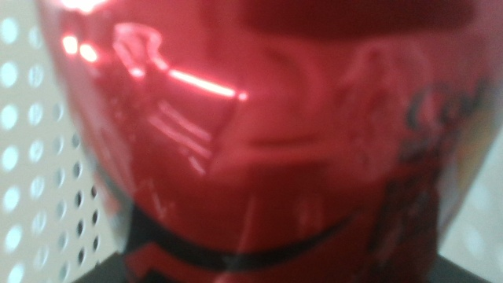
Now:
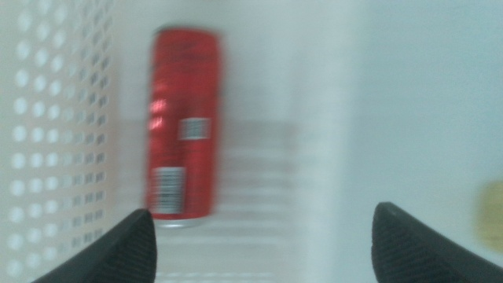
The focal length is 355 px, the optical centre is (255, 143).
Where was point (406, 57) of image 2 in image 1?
out of view
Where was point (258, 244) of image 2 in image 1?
hidden
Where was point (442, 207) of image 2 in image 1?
out of view
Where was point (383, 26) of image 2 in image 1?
out of view
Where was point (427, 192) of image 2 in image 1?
out of view
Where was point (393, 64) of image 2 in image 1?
out of view
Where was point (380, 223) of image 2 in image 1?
on the gripper
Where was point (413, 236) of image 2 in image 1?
on the gripper
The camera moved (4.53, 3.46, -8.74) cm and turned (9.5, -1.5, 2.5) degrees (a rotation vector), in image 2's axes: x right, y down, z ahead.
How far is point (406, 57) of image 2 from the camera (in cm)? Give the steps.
In image 1: out of view, so can't triangulate
Depth by eye: about 32.1 cm
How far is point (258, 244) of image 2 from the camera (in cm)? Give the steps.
In image 1: hidden, so can't triangulate
Depth by eye: about 31.3 cm
